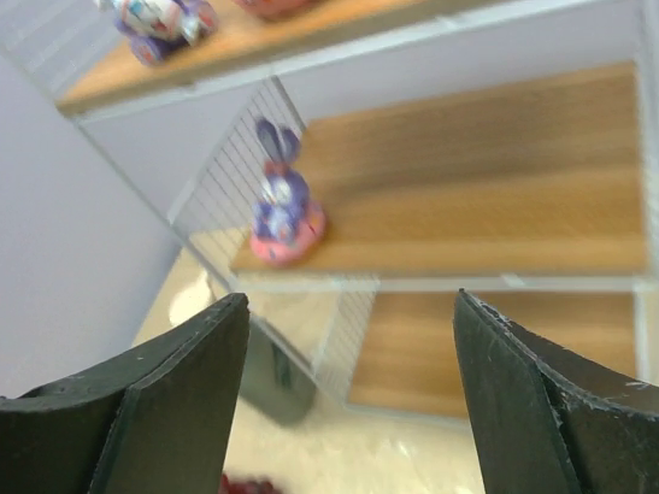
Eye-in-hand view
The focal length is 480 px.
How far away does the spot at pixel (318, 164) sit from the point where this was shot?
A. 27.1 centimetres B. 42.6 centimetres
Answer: B
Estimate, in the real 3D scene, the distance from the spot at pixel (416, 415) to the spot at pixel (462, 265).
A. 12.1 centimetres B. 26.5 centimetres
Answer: B
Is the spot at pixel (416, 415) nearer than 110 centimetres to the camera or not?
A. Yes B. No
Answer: A
